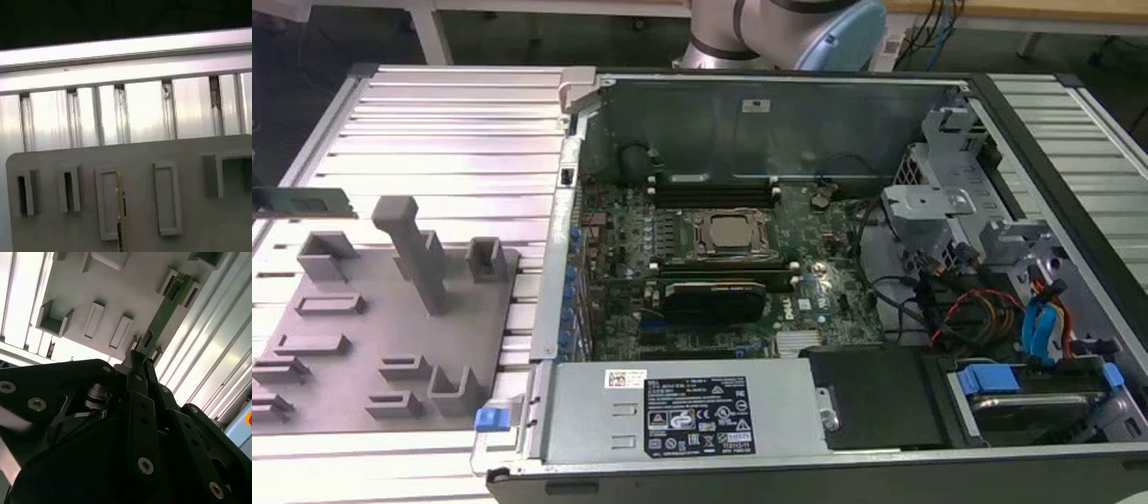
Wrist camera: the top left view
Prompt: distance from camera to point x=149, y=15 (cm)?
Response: 119.8 centimetres.

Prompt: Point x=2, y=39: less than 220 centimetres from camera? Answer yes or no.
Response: Yes.

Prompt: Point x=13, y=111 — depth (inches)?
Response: 13.8 inches.

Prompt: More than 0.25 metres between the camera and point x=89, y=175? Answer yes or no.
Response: Yes.

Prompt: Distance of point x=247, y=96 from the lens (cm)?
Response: 36.0 centimetres.

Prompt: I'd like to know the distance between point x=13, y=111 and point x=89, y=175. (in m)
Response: 0.084 metres.

